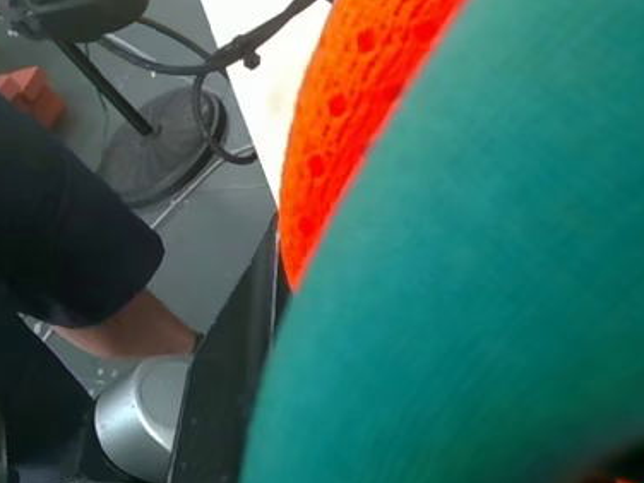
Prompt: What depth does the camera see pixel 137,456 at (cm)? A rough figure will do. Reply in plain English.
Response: Pixel 137,456 is at a depth of 43 cm.

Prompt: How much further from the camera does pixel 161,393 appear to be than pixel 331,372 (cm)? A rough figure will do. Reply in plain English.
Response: Relative to the camera, pixel 161,393 is deeper than pixel 331,372 by 39 cm.

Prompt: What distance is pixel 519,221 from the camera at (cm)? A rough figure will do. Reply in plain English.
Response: Pixel 519,221 is at a depth of 5 cm.

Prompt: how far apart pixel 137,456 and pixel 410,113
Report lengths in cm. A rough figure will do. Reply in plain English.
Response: Pixel 137,456 and pixel 410,113 are 43 cm apart.

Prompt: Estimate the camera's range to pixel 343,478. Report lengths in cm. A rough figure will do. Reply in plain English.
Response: The depth of pixel 343,478 is 6 cm.

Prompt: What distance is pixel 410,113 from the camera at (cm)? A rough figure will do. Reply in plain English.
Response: In this image, the depth of pixel 410,113 is roughly 5 cm.

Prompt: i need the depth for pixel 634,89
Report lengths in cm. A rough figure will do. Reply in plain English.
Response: The distance between the lens and pixel 634,89 is 5 cm.

